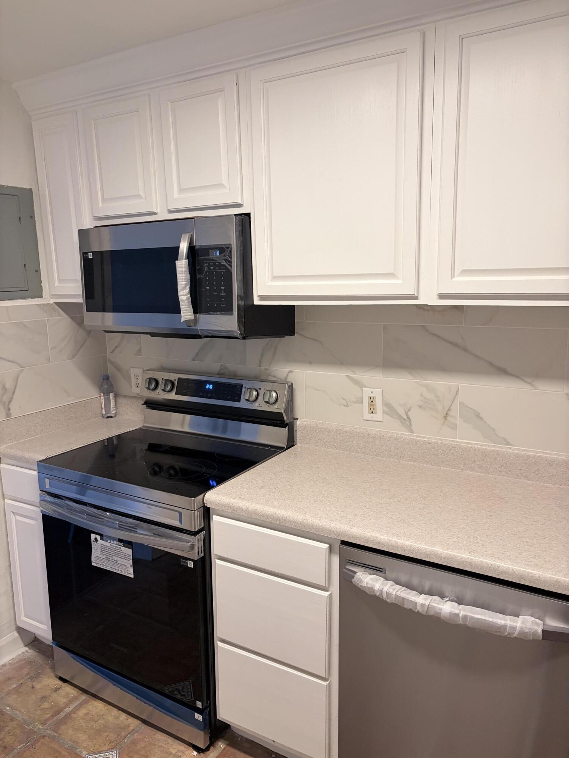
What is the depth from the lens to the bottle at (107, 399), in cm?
276.0
